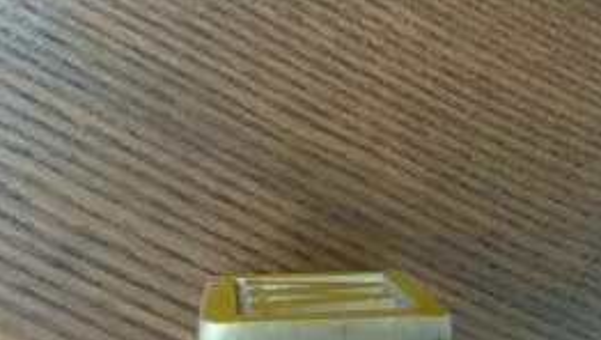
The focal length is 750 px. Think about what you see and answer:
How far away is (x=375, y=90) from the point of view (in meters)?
0.118

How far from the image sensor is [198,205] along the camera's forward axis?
11.6 cm

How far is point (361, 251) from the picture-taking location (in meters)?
0.119

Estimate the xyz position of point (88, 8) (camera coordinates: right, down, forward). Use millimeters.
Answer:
(-32, -25, 113)

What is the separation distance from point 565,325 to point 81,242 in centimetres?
7.9

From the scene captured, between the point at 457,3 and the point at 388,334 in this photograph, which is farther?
the point at 457,3

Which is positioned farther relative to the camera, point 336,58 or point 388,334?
point 336,58

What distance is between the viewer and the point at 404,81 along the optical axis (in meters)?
0.119

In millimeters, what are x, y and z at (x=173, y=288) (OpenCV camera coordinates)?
(-19, 18, 116)

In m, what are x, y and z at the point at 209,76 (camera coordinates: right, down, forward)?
(-0.014, -0.014, 0.115)

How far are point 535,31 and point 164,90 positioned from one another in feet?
0.200

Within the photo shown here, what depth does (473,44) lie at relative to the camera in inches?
4.71

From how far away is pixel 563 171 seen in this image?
4.80 inches

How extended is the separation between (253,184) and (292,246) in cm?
1.1

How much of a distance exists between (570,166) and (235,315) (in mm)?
67

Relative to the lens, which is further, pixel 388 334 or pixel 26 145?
pixel 26 145

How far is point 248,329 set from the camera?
0.079 m

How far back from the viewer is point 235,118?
116 millimetres

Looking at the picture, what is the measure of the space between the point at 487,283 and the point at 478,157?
0.021m

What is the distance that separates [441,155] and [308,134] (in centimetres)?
2.2

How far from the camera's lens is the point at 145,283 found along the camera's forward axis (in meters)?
0.115
